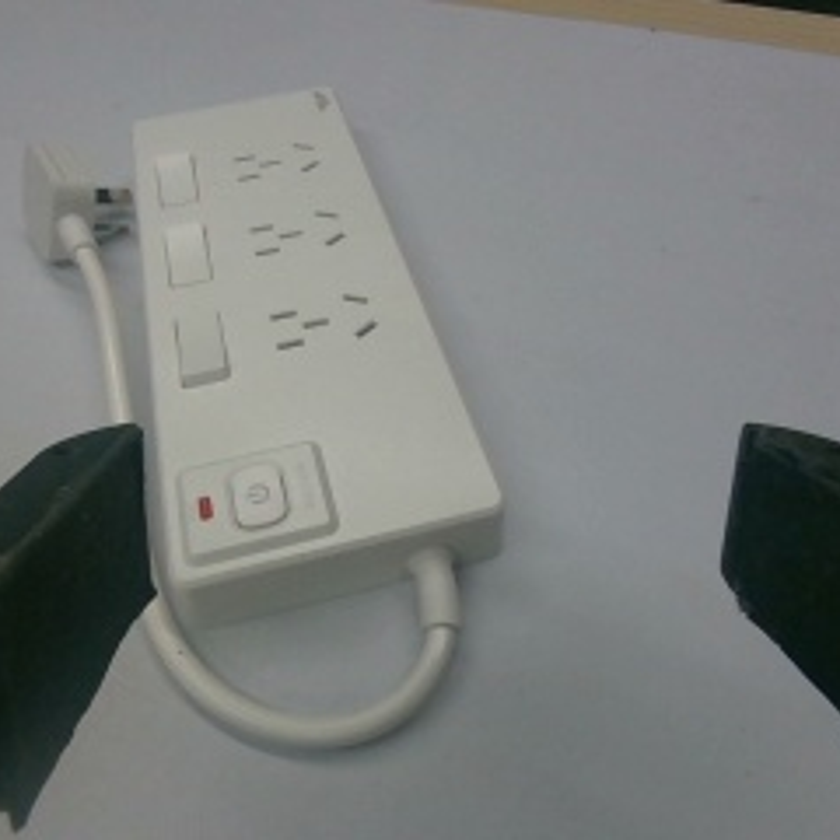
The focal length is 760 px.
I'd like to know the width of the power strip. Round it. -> 9 cm
